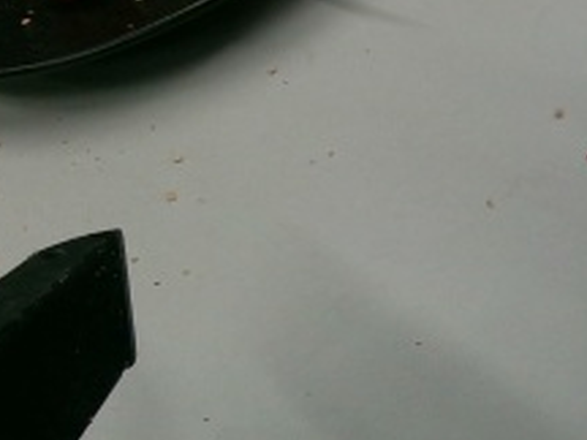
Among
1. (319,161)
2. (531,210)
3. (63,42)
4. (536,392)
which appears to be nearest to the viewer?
(536,392)

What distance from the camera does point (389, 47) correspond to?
171 mm

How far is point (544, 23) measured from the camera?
0.158 metres

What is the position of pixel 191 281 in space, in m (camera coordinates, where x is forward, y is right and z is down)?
(0.145, -0.024, 0.014)

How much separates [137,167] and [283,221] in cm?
5.3

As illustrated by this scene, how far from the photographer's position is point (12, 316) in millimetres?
68

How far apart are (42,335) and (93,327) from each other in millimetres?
11

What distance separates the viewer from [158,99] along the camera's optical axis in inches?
7.49

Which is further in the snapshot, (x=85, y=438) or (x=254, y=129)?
(x=254, y=129)

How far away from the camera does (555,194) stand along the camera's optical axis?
12.7cm

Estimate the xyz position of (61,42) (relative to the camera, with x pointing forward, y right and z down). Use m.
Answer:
(0.194, -0.073, -0.056)

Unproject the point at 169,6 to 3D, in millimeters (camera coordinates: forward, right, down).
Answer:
(192, -39, -68)

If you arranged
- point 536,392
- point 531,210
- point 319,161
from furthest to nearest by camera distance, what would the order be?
point 319,161
point 531,210
point 536,392

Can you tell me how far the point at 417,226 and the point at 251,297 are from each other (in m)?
0.041

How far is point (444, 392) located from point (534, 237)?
3.9cm

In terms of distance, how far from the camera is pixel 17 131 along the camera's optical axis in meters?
0.202

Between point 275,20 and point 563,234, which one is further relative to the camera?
point 275,20

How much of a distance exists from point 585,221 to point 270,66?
10.5 cm

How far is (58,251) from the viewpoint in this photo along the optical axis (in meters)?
0.084

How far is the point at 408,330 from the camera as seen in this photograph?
12.1cm

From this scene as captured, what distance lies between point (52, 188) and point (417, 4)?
0.403 ft

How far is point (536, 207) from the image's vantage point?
0.415ft

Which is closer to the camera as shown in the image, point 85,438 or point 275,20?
point 85,438
